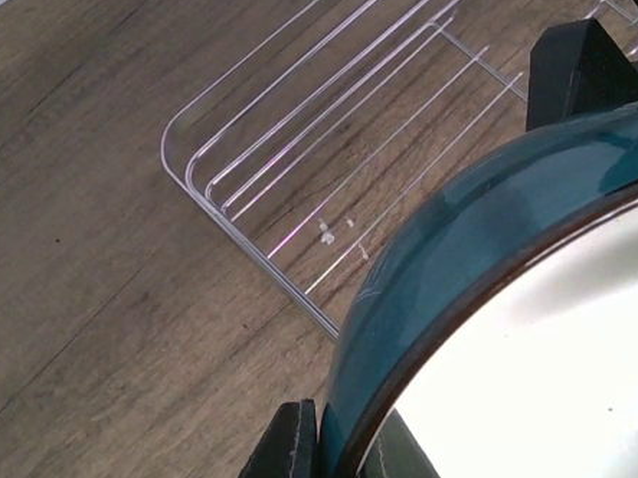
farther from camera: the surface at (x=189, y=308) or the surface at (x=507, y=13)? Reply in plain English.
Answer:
Looks like the surface at (x=507, y=13).
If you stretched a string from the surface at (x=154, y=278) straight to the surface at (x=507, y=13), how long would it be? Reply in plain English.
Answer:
31.6 centimeters or so.
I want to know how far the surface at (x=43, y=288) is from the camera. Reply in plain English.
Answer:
I'd say 34.1 centimeters.
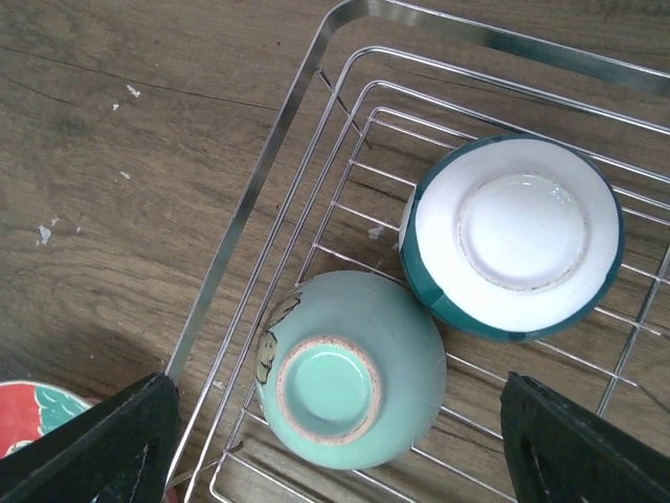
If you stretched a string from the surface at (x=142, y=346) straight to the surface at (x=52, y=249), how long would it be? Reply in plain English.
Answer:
11.5 centimeters or so.
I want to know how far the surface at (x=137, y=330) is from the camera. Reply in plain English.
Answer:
I'd say 31.5 centimeters.
